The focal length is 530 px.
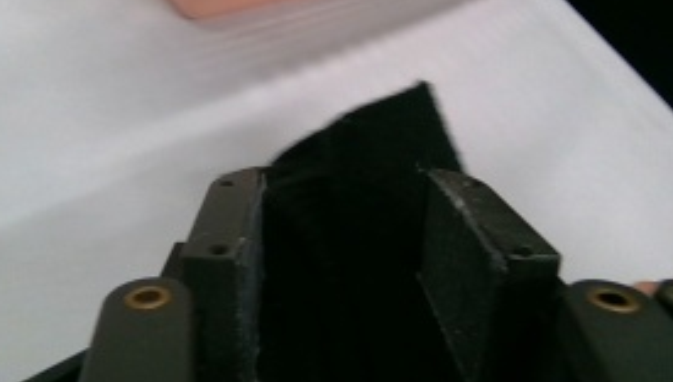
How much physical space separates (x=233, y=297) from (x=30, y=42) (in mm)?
116

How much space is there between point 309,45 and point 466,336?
0.502ft

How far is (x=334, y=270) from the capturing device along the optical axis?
0.117m

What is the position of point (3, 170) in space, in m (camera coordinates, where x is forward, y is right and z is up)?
(0.123, -0.082, 0.005)

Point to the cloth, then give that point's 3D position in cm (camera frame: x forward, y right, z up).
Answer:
[348,302], at (11.6, 0.2, -2.4)

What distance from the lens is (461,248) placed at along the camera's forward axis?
3.60 inches

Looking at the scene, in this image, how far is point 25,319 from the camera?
11.0 centimetres

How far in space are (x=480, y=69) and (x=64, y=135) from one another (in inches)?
8.27

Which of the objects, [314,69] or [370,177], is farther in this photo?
[314,69]

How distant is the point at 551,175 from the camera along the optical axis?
0.263 meters

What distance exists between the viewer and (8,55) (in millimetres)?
140

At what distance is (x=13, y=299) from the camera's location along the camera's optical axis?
0.362ft

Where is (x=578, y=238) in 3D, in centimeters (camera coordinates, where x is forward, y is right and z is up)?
(24.7, 10.8, -2.2)

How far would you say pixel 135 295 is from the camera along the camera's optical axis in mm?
69

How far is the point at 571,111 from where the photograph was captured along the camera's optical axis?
310 mm

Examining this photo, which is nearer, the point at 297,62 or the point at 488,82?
the point at 297,62

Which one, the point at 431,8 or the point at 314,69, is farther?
the point at 431,8

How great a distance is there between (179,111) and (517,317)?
0.119 m
